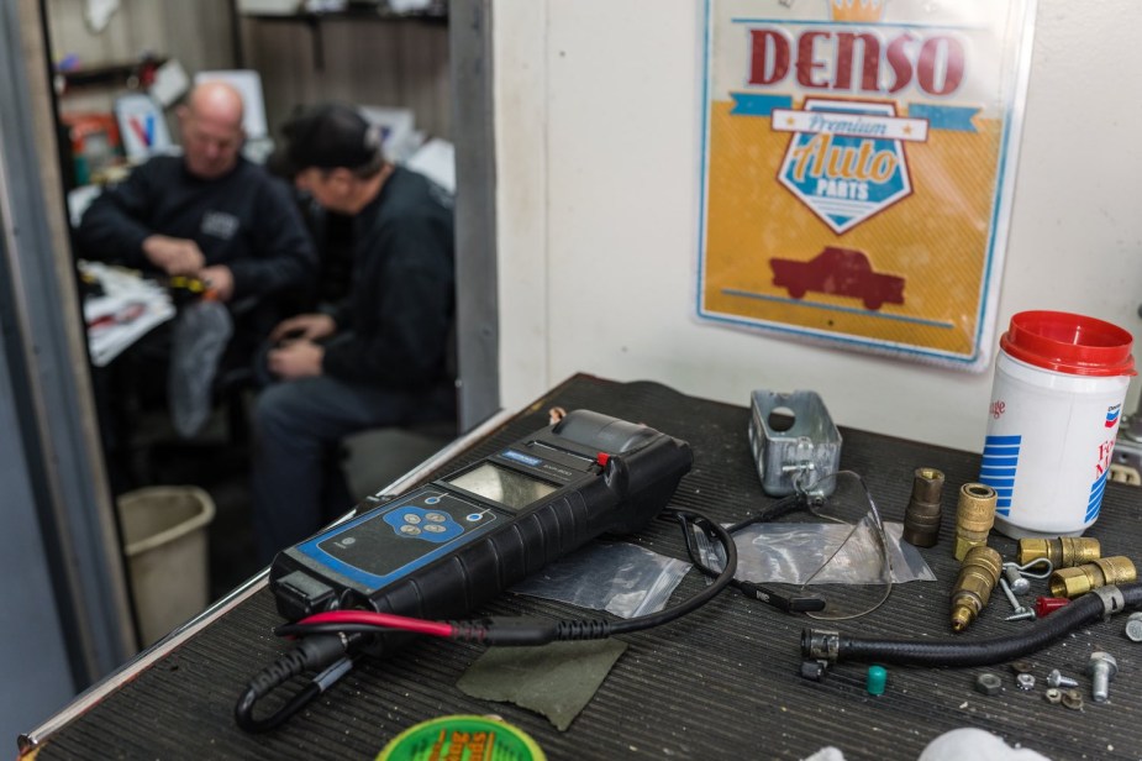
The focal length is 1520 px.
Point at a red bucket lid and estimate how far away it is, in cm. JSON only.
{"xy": [1069, 344], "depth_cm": 94.9}
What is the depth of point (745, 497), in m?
1.041
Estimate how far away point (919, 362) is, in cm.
121.0
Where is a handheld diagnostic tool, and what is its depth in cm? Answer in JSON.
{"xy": [488, 521], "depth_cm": 90.7}
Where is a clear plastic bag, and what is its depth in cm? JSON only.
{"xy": [822, 555], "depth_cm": 97.0}
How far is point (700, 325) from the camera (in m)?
1.298
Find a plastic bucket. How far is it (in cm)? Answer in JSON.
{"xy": [1053, 420], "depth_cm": 95.2}
